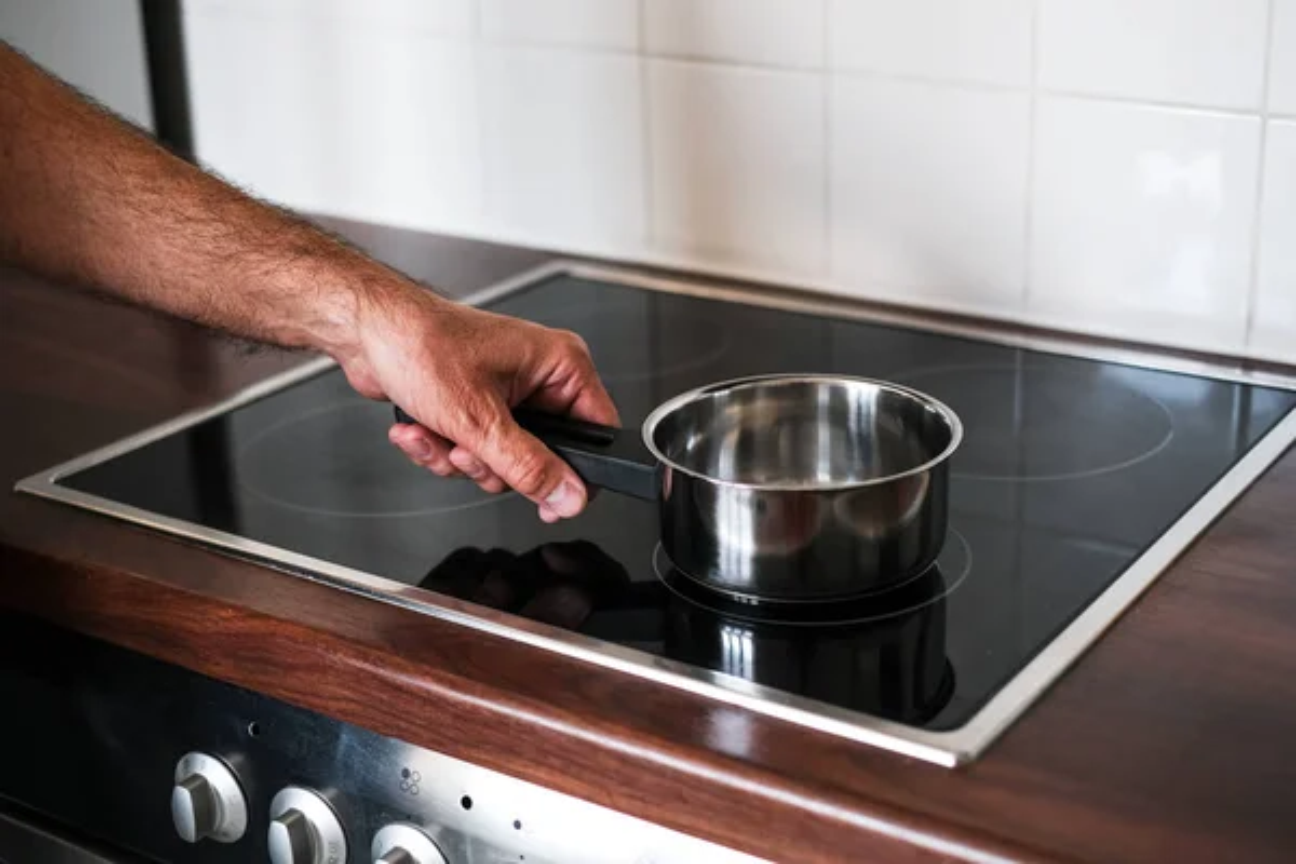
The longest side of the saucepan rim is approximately 0.15 meters.
